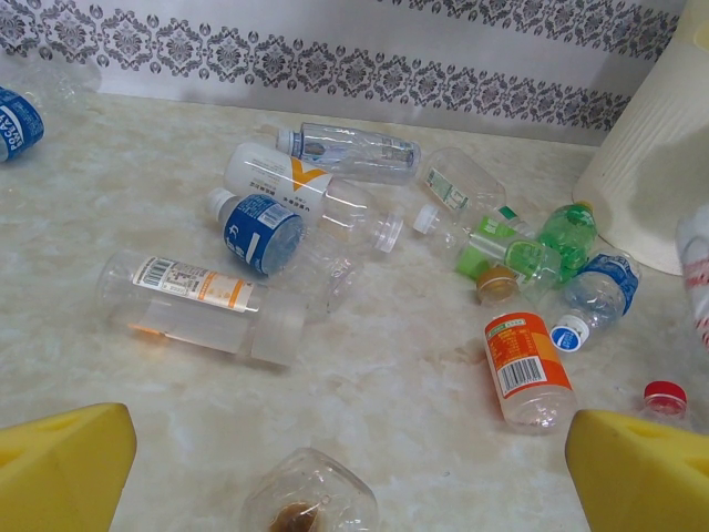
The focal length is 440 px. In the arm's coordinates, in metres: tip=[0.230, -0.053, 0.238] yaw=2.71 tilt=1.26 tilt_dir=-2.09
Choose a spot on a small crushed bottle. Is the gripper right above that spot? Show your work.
Small crushed bottle: at (310, 501)
Where the gripper would land: below the picture
Gap right in the picture ≈ 0.035 m
Gap up in the picture ≈ 0.056 m
Picture right, in the arm's axes = (cos(yaw), sin(yaw)) = (cos(2.71), sin(2.71)) = (-0.908, 0.418)
Picture up, in the arm's axes = (-sin(yaw), cos(yaw)) = (-0.418, -0.908)
Move = gap right × picture right + gap up × picture up = 0.035 × (-0.908, 0.418) + 0.056 × (-0.418, -0.908) = (-0.055, -0.036) m
Target = tip + move = (0.230, -0.053) + (-0.055, -0.036) = (0.175, -0.089) m
Distance to move = √((-0.055)² + (-0.036)²) = 0.066 m
Lined up (within 0.02 m)? 0.066 ≥ 0.02, so no
